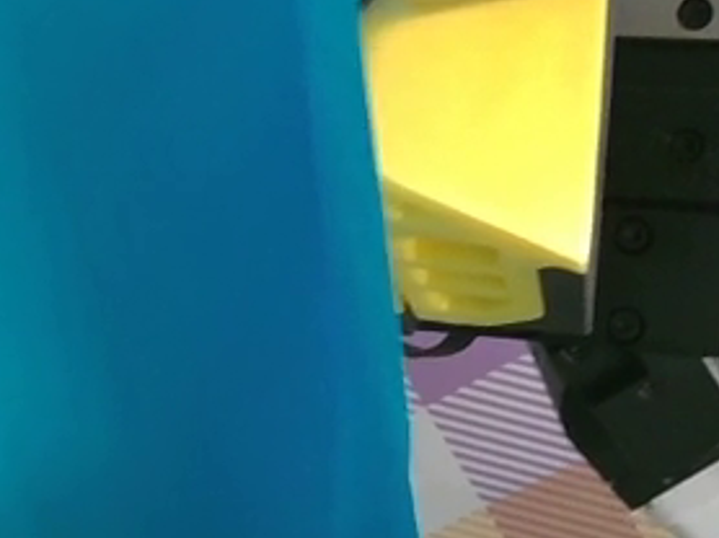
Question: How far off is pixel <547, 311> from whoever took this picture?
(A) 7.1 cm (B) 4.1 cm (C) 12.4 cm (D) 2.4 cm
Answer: C

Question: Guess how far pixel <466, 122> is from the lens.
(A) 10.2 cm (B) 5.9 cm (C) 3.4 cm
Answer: A

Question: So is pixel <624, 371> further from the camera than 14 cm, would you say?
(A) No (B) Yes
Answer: B

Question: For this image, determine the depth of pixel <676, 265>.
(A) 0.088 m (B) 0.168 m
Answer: B

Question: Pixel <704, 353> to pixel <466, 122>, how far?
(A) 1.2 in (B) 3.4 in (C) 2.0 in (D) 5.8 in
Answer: B

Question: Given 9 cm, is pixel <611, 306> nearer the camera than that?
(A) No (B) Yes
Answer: A

